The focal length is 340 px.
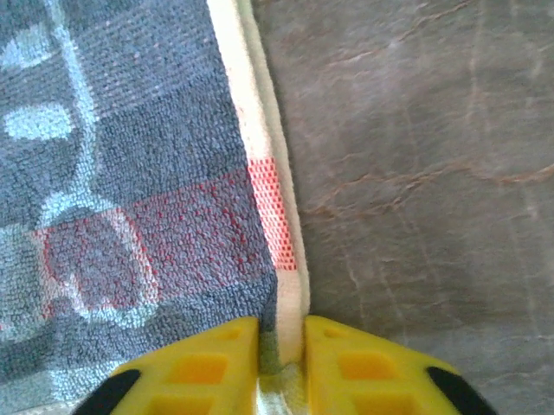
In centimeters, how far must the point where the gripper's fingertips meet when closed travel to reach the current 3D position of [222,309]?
1.9

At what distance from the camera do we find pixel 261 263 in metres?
0.09

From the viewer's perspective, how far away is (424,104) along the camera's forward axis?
0.08m

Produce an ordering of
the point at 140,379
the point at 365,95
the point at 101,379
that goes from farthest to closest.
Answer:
the point at 101,379
the point at 365,95
the point at 140,379

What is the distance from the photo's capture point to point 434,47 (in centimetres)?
7.6

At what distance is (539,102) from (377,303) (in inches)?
2.31

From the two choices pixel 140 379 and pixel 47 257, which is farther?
pixel 47 257

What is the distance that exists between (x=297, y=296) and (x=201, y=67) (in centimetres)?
6.7

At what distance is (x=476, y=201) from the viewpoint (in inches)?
3.07

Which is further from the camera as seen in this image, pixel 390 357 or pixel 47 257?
pixel 47 257

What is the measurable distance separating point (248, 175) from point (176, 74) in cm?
3.5

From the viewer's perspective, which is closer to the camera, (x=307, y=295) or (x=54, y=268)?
(x=307, y=295)

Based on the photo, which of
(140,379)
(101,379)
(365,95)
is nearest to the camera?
(140,379)

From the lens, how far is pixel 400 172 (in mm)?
82

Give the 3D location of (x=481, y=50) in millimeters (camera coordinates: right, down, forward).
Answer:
(44, -34, 73)

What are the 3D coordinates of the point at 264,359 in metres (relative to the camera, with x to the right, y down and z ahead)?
(-0.005, 0.044, 0.097)

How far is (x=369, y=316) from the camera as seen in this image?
0.09 metres

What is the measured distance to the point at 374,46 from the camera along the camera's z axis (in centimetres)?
7.9

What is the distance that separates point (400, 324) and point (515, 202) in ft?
0.13

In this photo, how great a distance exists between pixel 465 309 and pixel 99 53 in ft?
0.41

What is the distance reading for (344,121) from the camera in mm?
84

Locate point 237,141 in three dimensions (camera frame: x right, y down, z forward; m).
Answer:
(-0.012, -0.017, 0.092)

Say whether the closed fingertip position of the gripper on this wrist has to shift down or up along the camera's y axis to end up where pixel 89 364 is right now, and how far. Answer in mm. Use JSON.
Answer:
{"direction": "down", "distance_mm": 21}

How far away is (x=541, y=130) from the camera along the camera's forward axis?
0.07 meters

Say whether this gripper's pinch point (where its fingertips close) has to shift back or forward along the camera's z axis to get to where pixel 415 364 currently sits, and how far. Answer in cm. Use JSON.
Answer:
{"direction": "back", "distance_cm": 2.8}

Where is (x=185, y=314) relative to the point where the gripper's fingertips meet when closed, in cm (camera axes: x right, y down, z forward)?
(-3.0, -0.1, 1.1)

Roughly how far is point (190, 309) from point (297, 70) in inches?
2.97
